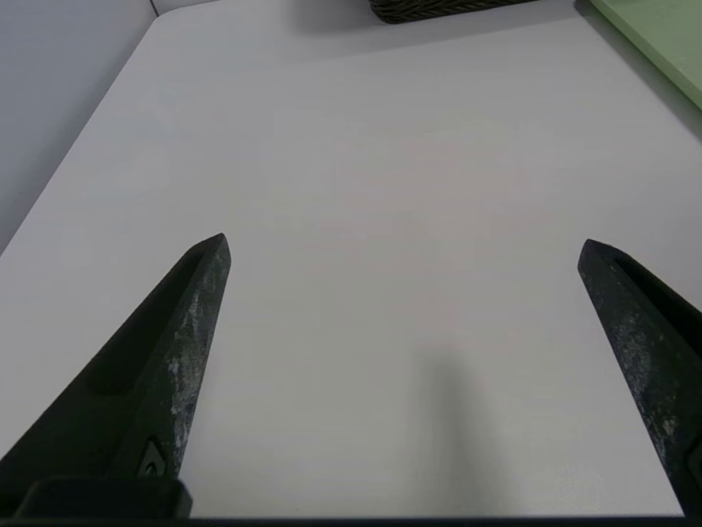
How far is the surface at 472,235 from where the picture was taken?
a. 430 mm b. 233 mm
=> b.
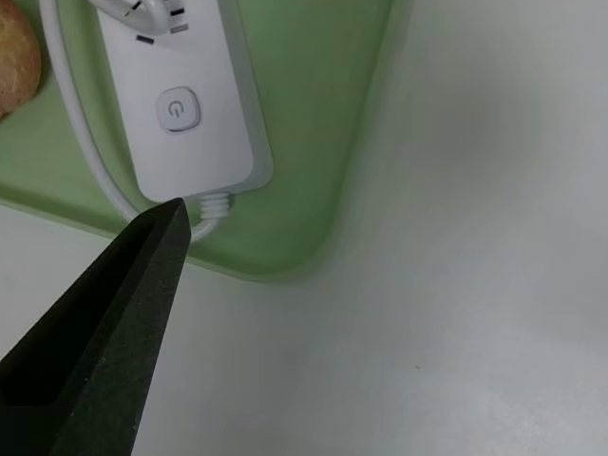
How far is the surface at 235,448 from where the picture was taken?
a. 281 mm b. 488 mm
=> a.
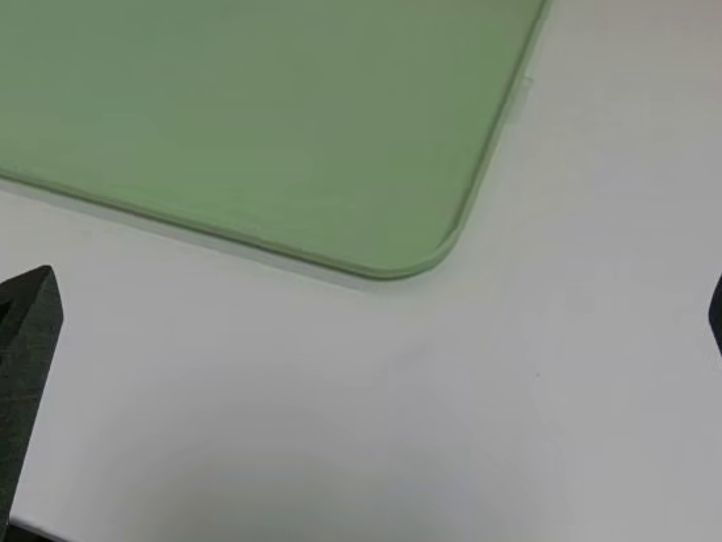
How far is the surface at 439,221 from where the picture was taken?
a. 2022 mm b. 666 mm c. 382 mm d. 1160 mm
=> c.
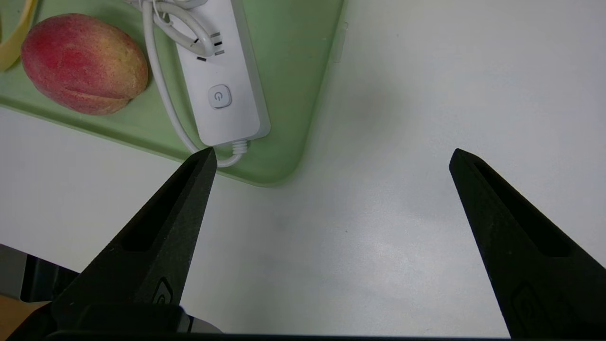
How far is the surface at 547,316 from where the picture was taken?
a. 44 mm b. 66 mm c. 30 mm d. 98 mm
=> b.
